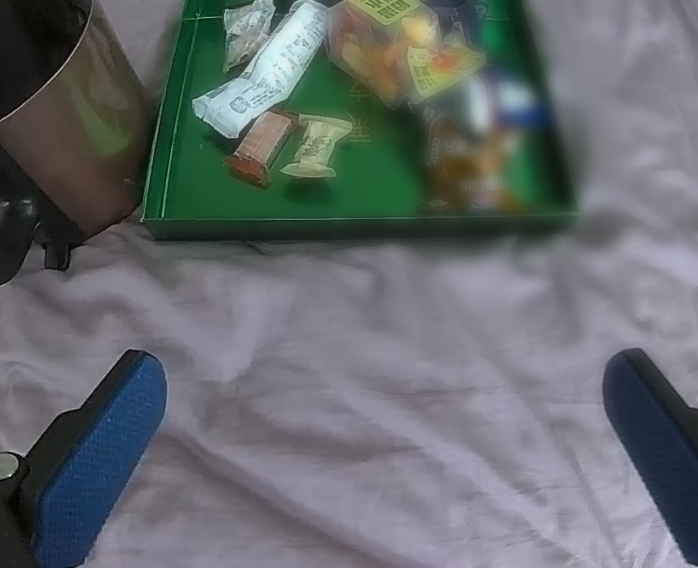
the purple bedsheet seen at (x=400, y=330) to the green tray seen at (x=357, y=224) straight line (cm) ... 7.1
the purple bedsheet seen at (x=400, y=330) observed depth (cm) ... 30.6
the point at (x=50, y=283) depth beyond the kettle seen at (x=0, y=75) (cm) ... 11.9
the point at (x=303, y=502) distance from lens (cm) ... 27.0
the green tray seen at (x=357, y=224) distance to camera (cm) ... 32.3
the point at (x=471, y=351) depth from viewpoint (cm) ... 30.4
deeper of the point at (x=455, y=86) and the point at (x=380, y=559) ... point at (x=455, y=86)
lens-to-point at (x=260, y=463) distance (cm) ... 27.7
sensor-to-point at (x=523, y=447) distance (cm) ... 28.8
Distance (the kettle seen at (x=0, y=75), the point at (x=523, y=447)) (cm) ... 33.9
